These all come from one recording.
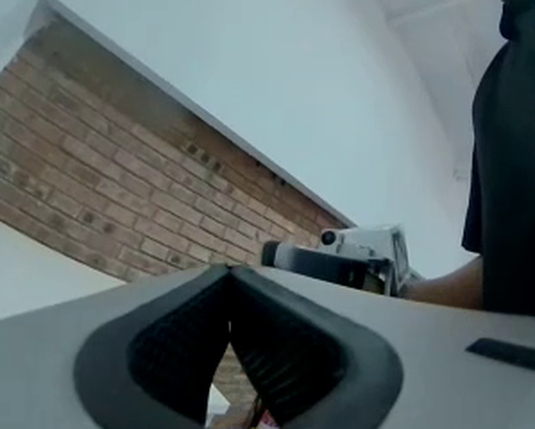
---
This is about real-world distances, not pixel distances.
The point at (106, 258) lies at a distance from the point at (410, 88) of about 249.3 cm.
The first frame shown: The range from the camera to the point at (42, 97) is 62.2 cm.
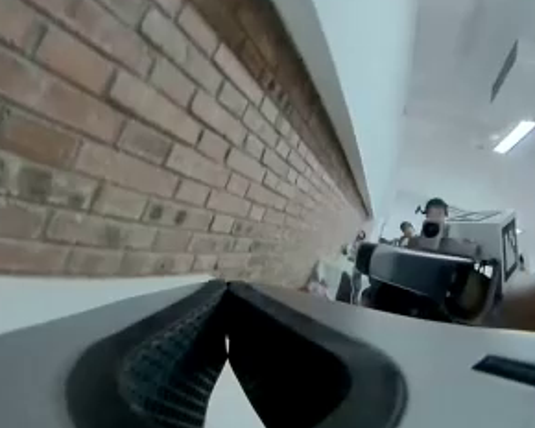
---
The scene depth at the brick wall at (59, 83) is 27.2 cm.
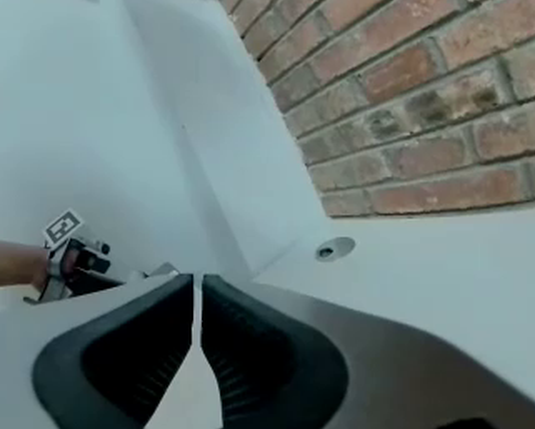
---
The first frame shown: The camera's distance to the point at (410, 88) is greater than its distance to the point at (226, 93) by 116.5 cm.
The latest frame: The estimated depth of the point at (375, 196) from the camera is 42.6 cm.
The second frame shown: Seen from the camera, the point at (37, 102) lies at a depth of 25.9 cm.
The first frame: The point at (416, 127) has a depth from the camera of 216.5 cm.
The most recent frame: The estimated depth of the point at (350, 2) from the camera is 27.1 cm.
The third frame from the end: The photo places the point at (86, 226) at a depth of 79.9 cm.
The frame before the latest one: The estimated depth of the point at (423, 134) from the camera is 430.3 cm.
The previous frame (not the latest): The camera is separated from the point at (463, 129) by 375.6 cm.
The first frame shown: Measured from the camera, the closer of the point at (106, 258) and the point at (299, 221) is the point at (106, 258).
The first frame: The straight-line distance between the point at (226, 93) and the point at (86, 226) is 68.3 cm.
